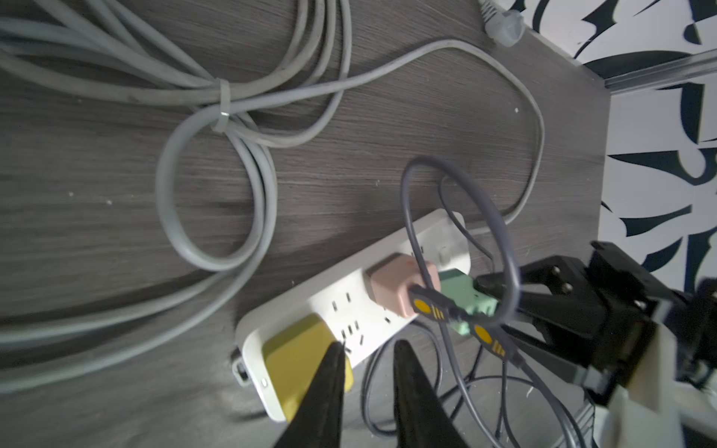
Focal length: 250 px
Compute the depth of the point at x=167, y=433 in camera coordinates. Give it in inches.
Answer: 6.4 in
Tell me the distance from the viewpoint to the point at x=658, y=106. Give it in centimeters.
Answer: 55.4 cm
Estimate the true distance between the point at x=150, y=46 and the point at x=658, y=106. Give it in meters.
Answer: 0.887 m
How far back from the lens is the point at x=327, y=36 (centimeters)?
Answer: 19.1 cm
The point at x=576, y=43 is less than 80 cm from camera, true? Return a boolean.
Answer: True
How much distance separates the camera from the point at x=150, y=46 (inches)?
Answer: 5.4 in
